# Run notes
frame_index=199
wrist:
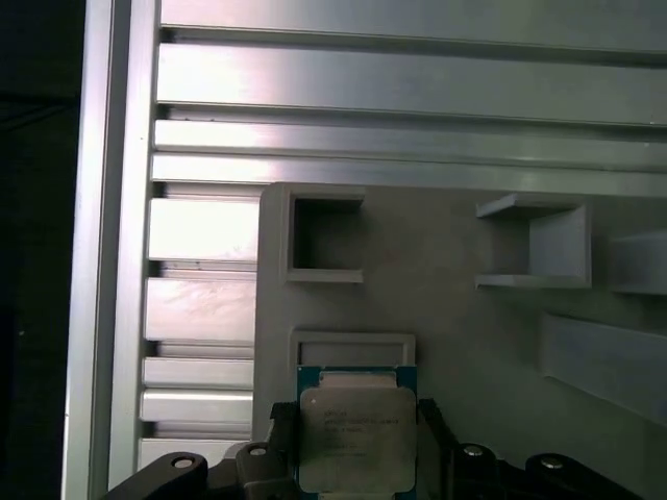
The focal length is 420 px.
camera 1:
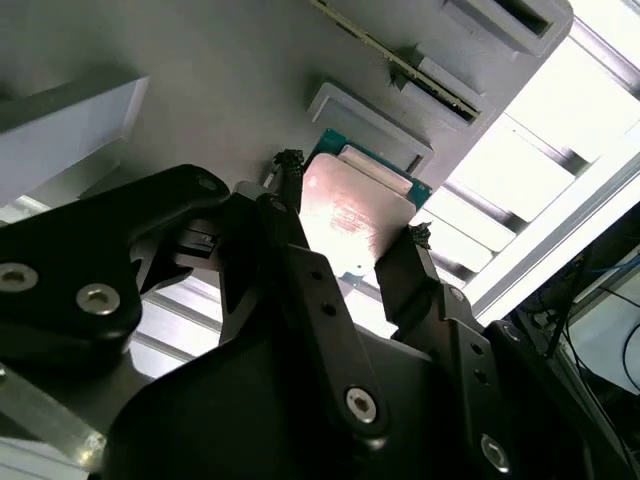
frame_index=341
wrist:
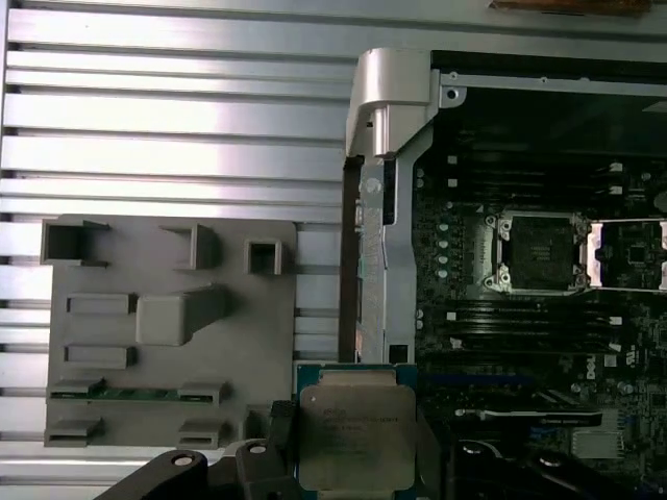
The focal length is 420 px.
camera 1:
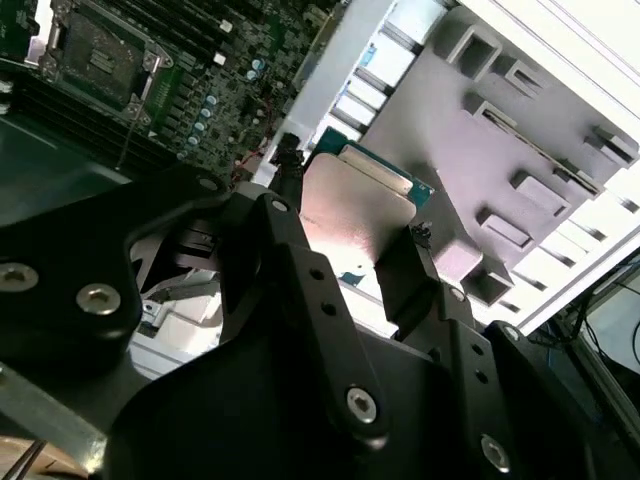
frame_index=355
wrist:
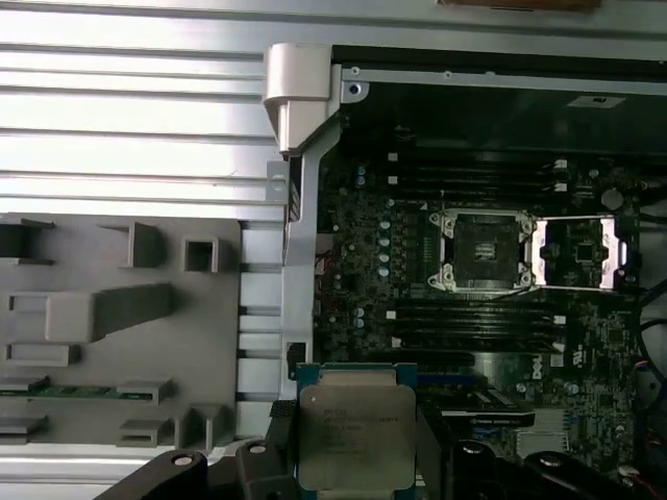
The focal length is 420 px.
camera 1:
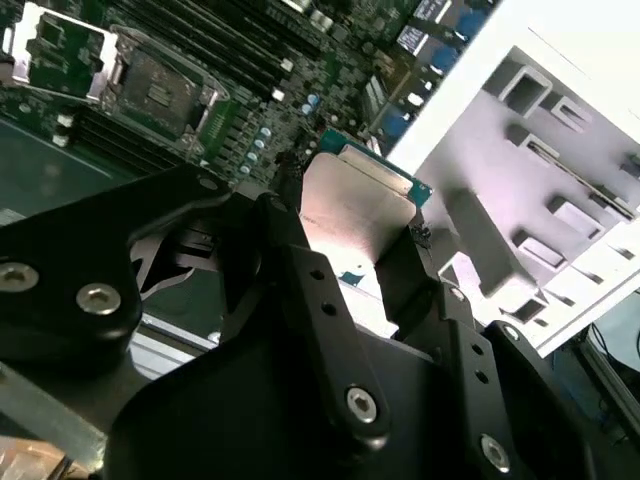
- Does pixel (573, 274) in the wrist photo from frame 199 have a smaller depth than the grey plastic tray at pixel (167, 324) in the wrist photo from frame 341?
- Yes
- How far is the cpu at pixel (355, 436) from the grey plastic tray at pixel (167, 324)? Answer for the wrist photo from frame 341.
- 5.4 in
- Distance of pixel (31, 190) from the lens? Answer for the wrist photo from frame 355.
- 15.0 in
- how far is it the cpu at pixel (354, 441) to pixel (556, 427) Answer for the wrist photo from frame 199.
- 4.7 in
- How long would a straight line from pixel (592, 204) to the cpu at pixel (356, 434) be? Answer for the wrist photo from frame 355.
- 13.3 in
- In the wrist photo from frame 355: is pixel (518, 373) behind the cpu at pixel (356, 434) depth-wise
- Yes
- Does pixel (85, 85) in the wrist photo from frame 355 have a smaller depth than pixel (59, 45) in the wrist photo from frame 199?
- Yes
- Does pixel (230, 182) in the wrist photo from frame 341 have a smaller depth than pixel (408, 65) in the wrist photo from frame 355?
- No
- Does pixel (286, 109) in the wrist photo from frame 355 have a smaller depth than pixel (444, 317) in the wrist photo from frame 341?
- Yes
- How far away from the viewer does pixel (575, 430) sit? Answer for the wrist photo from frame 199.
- 8.0 in
